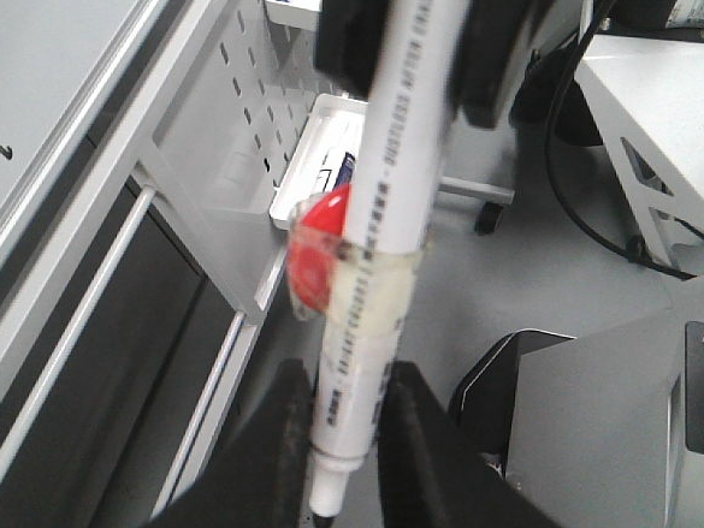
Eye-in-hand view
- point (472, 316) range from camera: 46 in
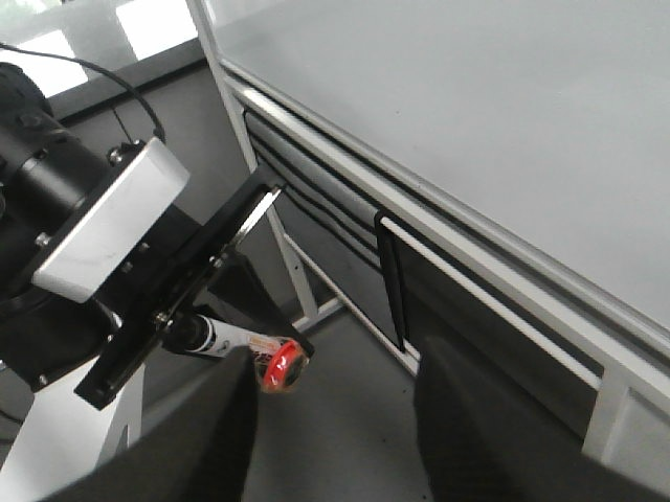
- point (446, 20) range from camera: 14 in
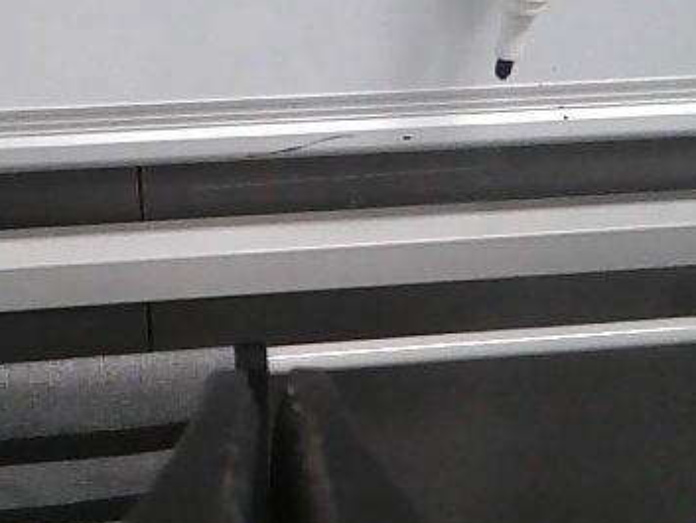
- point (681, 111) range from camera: 12 in
